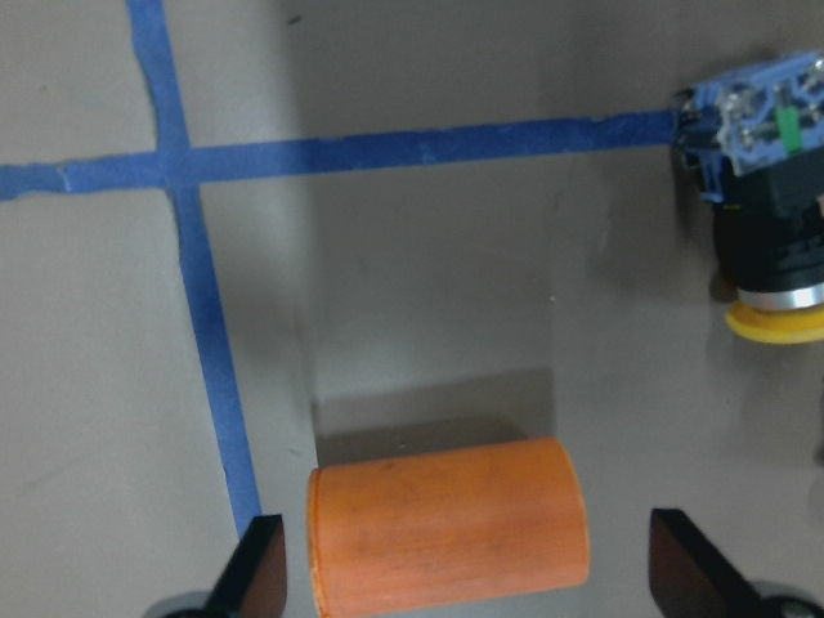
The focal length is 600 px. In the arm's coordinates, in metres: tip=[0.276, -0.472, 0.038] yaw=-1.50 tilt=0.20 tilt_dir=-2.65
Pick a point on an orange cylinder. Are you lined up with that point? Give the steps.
Orange cylinder: pixel (482, 522)
Going straight down, the gripper lands at: (454, 494)
Offset right in the picture: about 0.007 m
Offset up in the picture: about -0.005 m
Picture right, in the arm's axes = (cos(yaw), sin(yaw)) = (cos(-1.50), sin(-1.50)) = (0.071, -0.997)
Picture up, in the arm's axes = (-sin(yaw), cos(yaw)) = (0.997, 0.071)
Move = offset right * picture right + offset up * picture up = 0.007 * (0.071, -0.997) + (-0.005) * (0.997, 0.071) = (-0.004, -0.007) m
New position = tip + move = (0.276, -0.472) + (-0.004, -0.007) = (0.272, -0.479) m
Distance to move = sqrt((-0.004)^2 + (-0.007)^2) = 0.008 m
Lined up (within 0.02 m)? 0.008 < 0.02, so yes
